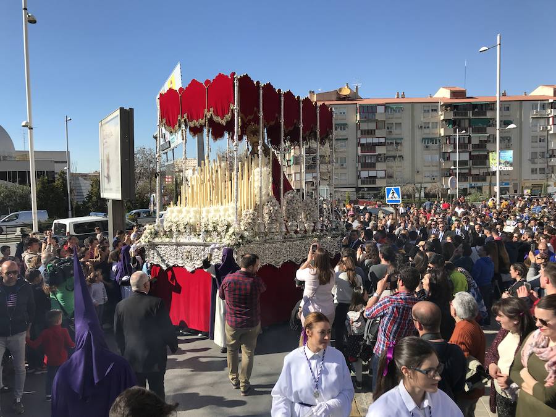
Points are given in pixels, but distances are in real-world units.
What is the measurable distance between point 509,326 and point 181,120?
703 cm

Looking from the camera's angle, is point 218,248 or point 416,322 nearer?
point 416,322

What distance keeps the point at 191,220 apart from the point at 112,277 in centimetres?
180

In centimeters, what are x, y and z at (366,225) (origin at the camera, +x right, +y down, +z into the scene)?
(339, 64, 1583)

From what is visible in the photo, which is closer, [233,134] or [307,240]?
[307,240]

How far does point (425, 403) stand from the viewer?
7.10ft

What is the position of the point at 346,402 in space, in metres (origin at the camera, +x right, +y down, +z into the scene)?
(0.47, 1.33, 2.81)

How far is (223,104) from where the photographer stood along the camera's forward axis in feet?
24.3

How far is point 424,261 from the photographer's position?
19.5 feet

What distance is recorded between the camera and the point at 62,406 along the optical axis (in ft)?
8.88

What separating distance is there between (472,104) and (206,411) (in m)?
64.4

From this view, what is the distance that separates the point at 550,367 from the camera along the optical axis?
2.68 meters

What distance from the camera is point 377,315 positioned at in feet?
12.9

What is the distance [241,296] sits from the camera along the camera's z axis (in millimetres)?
5055

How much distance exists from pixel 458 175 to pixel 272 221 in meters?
61.3

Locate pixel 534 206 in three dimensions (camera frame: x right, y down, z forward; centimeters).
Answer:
(1405, -10, 2248)

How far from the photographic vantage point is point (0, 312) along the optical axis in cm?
468

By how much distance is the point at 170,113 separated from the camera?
855 cm

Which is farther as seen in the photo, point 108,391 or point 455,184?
point 455,184

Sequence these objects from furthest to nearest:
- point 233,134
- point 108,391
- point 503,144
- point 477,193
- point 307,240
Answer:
point 503,144, point 477,193, point 233,134, point 307,240, point 108,391

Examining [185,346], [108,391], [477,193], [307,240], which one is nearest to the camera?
[108,391]

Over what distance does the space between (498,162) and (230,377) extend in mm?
19638

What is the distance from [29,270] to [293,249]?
14.1 feet
